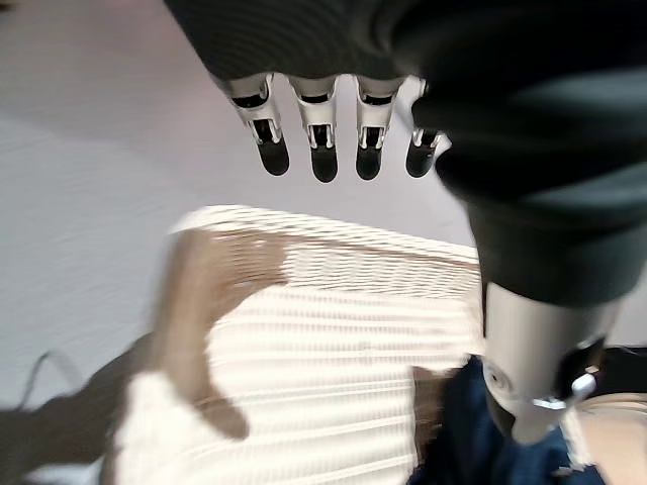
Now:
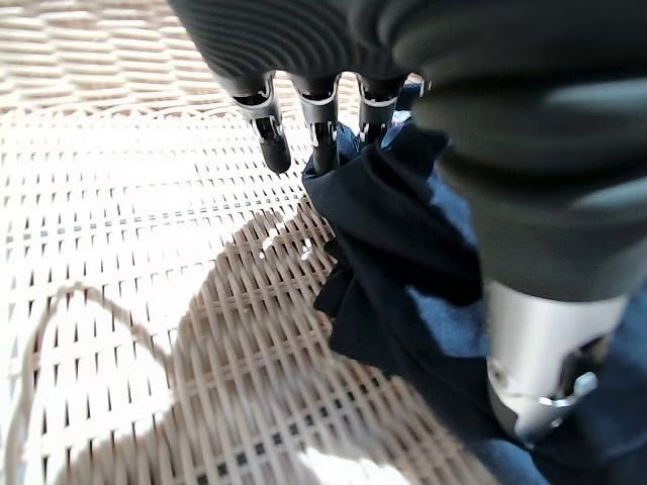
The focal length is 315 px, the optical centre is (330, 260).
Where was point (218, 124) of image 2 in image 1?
[351, 298]
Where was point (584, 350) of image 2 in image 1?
on the gripper
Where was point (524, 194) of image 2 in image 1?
on the gripper
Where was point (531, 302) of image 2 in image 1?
on the gripper
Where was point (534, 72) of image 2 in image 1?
on the gripper
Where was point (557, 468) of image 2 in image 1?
out of view
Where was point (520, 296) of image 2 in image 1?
on the gripper
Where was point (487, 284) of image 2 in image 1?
on the gripper
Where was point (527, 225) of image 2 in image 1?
on the gripper
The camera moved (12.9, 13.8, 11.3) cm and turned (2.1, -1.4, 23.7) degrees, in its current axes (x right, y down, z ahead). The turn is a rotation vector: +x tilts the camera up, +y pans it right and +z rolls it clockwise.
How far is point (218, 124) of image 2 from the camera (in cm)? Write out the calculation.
Match in image 1: (351, 298)
Lens distortion: small
Without the rotation = (351, 298) rotated by (-2.1, 1.4, -23.7) degrees = (375, 296)
Shift in y = 296 - 124 = 172 px
Pixels from centre = 296 - 260 = 36 px
Depth = (focal length * move down - pixels from centre * move ahead) / shift = (315 * 13.8 - 36 * 11.3) / 172 = (4347 - 406.8) / 172 = 3940.2 / 172 = 22.9 cm
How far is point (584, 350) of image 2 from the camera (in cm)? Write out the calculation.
Match in image 1: it moves with the camera, so can't triangulate
Depth by eye ≈ 6.5 cm
